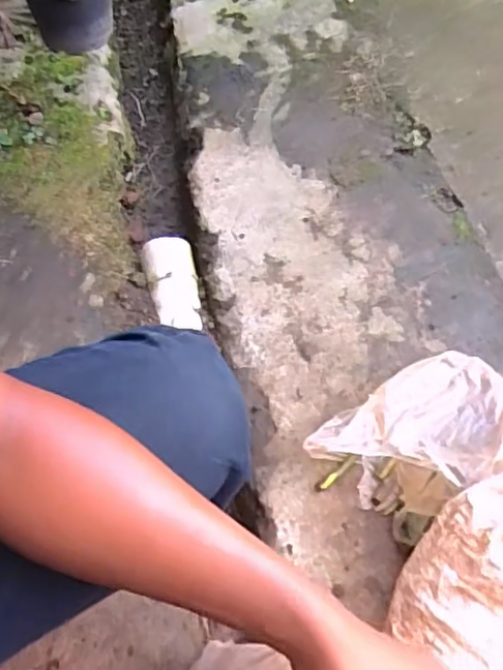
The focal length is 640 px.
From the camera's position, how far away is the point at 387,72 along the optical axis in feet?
4.091

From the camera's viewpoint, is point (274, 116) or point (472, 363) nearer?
point (472, 363)

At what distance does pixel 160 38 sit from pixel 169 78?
13.2 centimetres

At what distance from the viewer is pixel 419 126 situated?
1.176 m

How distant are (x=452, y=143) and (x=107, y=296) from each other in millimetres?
684

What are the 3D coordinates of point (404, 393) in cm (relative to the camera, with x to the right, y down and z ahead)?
(19.2, 7.2, 83.7)

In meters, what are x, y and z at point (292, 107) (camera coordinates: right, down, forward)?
(0.079, -0.438, 1.190)

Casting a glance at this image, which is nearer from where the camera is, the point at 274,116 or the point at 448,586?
the point at 448,586

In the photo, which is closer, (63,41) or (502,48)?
(63,41)

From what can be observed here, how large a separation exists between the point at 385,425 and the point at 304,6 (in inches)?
38.43

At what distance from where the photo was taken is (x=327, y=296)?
3.179 feet

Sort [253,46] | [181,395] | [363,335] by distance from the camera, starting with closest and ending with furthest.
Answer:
[181,395] → [363,335] → [253,46]

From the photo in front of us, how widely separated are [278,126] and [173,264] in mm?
364

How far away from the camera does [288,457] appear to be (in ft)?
2.796

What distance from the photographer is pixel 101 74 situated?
3.917 ft

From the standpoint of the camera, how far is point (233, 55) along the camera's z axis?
1.241 m

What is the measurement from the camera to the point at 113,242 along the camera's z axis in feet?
3.582

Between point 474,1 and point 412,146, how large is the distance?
551 mm

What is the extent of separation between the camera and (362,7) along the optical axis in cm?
137.9

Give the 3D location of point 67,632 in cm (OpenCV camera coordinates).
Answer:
(-20.7, 33.1, 73.6)

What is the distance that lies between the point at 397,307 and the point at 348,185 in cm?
25.2

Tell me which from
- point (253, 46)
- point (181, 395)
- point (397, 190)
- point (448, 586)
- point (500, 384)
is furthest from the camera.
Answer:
point (253, 46)

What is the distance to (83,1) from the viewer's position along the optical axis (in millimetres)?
836
